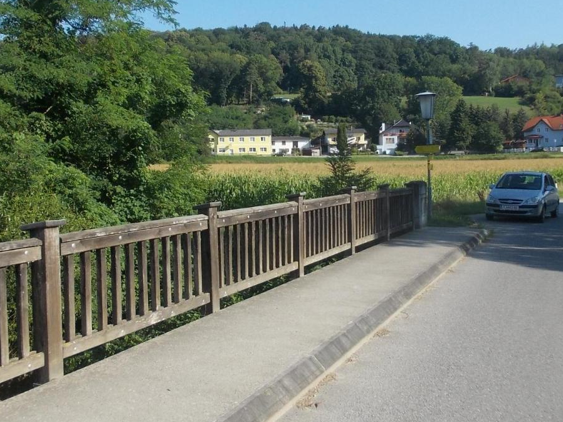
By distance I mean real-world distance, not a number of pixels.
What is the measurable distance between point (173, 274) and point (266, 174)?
29.1m

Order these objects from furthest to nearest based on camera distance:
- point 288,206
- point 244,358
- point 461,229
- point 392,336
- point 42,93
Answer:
1. point 461,229
2. point 42,93
3. point 288,206
4. point 392,336
5. point 244,358

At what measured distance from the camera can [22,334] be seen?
460cm

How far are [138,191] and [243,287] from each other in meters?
7.83

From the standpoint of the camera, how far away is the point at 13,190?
8.80 m

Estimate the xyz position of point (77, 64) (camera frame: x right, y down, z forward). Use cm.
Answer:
(-389, -278, 1225)

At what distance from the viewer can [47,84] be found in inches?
489

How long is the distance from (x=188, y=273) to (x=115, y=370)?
1.59 m

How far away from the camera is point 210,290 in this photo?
7068 mm

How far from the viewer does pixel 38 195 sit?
900 cm

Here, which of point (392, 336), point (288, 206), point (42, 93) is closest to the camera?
point (392, 336)

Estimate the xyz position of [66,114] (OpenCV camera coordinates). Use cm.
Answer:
(-441, -198, 1319)

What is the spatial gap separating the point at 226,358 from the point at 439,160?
7173 cm

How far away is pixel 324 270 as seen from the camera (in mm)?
10034

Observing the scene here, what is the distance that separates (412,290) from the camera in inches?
355

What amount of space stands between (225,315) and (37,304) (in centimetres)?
262

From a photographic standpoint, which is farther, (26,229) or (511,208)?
(511,208)

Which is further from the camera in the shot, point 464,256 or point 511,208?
point 511,208

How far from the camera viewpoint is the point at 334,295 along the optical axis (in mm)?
8161

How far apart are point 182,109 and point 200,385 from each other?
1152cm

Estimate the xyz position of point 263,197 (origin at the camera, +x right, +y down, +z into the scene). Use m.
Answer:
(-0.63, -0.47, 21.88)

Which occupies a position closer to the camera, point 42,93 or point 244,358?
point 244,358

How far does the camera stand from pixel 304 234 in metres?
9.36
